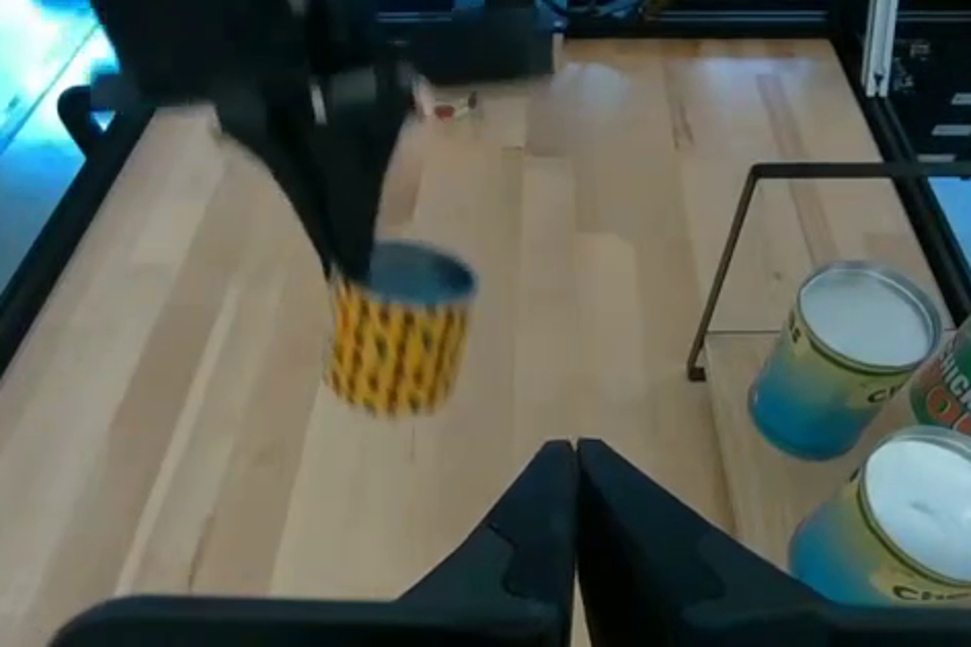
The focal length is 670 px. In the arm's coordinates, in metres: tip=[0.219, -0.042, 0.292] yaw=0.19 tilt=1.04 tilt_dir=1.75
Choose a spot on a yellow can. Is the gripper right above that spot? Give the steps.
Yellow can: pixel (403, 311)
Going straight down, the gripper lands: below the picture
Gap right in the picture ≈ -0.053 m
Gap up in the picture ≈ 0.133 m
Picture right, in the arm's axes = (cos(yaw), sin(yaw)) = (cos(0.19), sin(0.19)) = (0.982, 0.189)
Picture up, in the arm's axes = (-sin(yaw), cos(yaw)) = (-0.189, 0.982)
Move = gap right · picture right + gap up · picture up = -0.053 · (0.982, 0.189) + 0.133 · (-0.189, 0.982) = (-0.077, 0.121) m
Target = tip + move = (0.219, -0.042) + (-0.077, 0.121) = (0.142, 0.079) m
Distance to move = √((-0.077)² + 0.121²) = 0.143 m
Lined up (within 0.02 m)? 0.143 ≥ 0.02, so no
